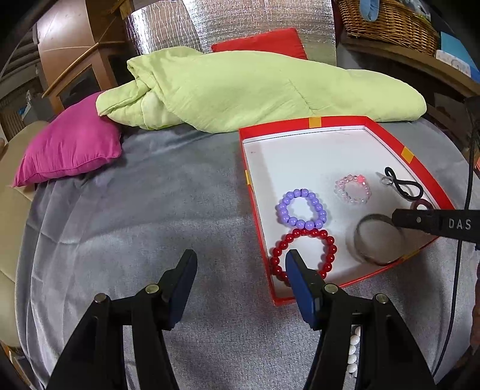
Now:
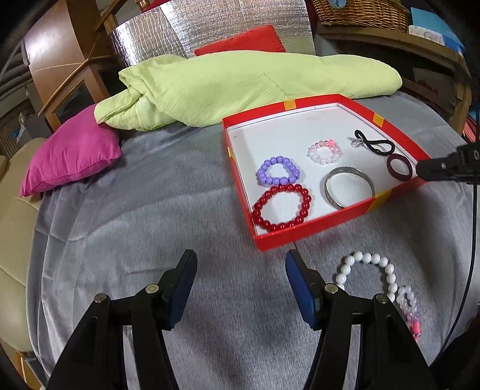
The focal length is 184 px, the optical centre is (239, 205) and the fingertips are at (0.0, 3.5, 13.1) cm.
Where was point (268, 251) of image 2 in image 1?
[284, 306]
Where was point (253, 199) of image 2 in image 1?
[271, 240]
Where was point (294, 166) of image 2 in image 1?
[321, 205]
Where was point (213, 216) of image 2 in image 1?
[223, 253]
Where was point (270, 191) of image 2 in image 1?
[292, 235]
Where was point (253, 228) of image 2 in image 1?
[270, 278]
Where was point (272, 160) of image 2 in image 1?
[296, 193]
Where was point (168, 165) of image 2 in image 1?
[172, 175]
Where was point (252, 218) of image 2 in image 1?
[269, 266]
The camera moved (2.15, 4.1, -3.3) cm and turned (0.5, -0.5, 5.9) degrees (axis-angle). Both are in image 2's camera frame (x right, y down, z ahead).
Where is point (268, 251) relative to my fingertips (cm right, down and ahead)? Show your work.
In image 1: (284, 306)
Lens distortion: too large to triangulate
Estimated depth ≈ 17.2 cm
Right of the camera = (x - centre x) × depth / focal length = (268 - 239) × 17.2 / 184 = 2.7 cm
Down from the camera = (y - centre y) × depth / focal length = (251 - 205) × 17.2 / 184 = 4.3 cm
Offset = (right, down, depth) - fingertips = (2.7, 4.3, 17.2) - (0.0, 3.5, 13.1) = (2.7, 0.8, 4.1) cm
Would closing now pinch that exact spot? no
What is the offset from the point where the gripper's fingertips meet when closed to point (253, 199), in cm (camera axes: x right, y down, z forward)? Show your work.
In image 1: (271, 240)
Lens distortion: small
Without the rotation = (271, 240) rotated by (-0.5, 0.5, -5.9) degrees = (276, 238)
Shift in y = 238 - 199 = 39 px
Pixels from centre = 238 - 205 = 33 px
Depth = (focal length × move down - pixels from centre × move ahead) / shift = (184 × 4.1 - 33 × (-3.3)) / 39 = (754.4 - (-108.9)) / 39 = 863.3 / 39 = 22.1 cm
Right of the camera = (x - centre x) × depth / focal length = (253 - 239) × 22.1 / 184 = 1.7 cm
Down from the camera = (y - centre y) × depth / focal length = (199 - 205) × 22.1 / 184 = -0.7 cm
Offset = (right, down, depth) - fingertips = (1.7, -0.7, 22.1) - (0.0, 3.5, 13.1) = (1.7, -4.2, 9.0) cm
Would closing now pinch that exact spot? no
